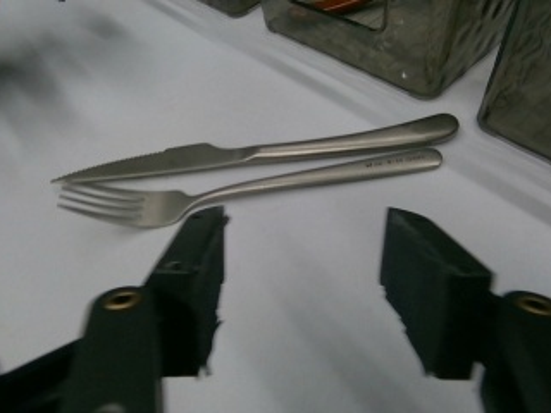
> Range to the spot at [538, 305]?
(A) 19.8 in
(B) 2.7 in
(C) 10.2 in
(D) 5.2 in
B
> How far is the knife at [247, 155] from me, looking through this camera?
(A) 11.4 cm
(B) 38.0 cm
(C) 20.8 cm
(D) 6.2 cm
C
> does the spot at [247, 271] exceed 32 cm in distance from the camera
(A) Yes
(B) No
B
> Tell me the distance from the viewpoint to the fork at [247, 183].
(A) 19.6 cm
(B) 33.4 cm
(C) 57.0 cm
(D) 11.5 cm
A
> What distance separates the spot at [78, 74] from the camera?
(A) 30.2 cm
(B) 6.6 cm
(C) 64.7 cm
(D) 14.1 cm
A
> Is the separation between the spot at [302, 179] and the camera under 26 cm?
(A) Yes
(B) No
A
